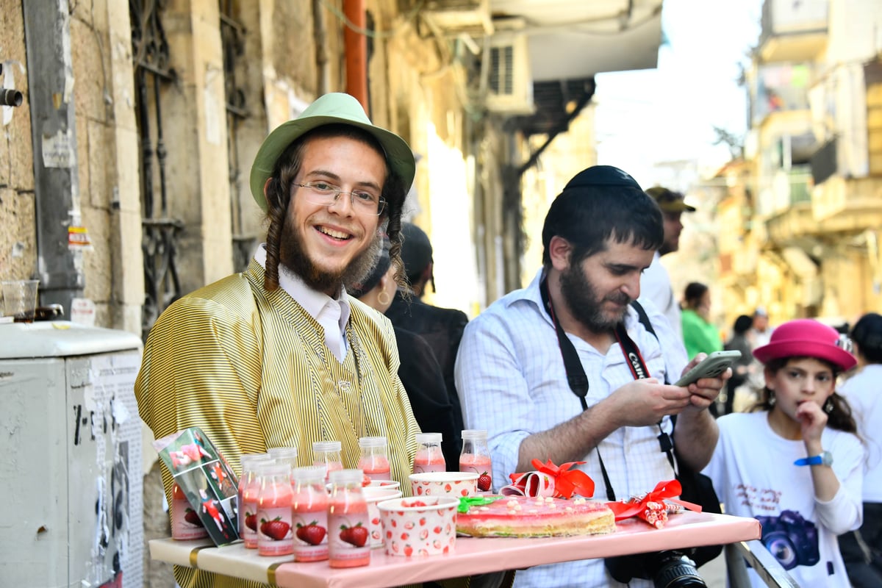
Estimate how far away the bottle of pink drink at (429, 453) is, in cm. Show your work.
Endpoints: (429, 433), (429, 472)
Real size ≈ 10.1 cm
Size in the image = 472 − 433 = 39 px
Focal length ≈ 960 px
Depth = focal length × real size / size in the image = 960 × 10.1 / 39 = 248.6 cm
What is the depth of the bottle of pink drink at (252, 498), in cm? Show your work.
Endpoints: (266, 454), (246, 548)
Real size ≈ 19.8 cm
Size in the image = √((266 − 246)² + (548 − 454)²) = 96 px
Depth = focal length × real size / size in the image = 960 × 19.8 / 96 = 198.0 cm
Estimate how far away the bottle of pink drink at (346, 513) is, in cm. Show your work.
Endpoints: (346, 469), (350, 567)
Real size ≈ 18.6 cm
Size in the image = √((350 − 346)² + (567 − 469)²) = 98 px
Depth = focal length × real size / size in the image = 960 × 18.6 / 98 = 182.2 cm
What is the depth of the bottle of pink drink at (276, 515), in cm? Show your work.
Endpoints: (275, 464), (274, 556)
Real size ≈ 18.3 cm
Size in the image = √((275 − 274)² + (556 − 464)²) = 92 px
Depth = focal length × real size / size in the image = 960 × 18.3 / 92 = 191.0 cm
